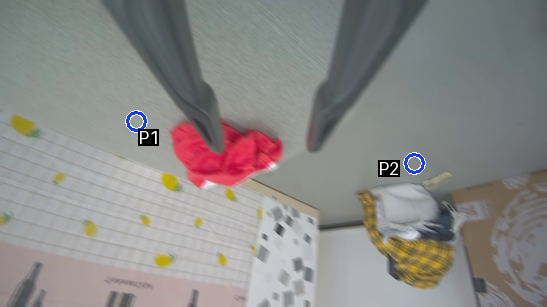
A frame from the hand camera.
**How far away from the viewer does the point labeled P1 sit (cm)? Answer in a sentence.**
Seen from the camera, the point labeled P1 lies at a depth of 36.0 cm.

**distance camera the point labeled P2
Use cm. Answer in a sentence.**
The distance from the camera to the point labeled P2 comes out to 103.1 cm.

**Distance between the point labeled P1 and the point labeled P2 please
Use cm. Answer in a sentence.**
The straight-line distance between the point labeled P1 and the point labeled P2 is 115.7 cm.

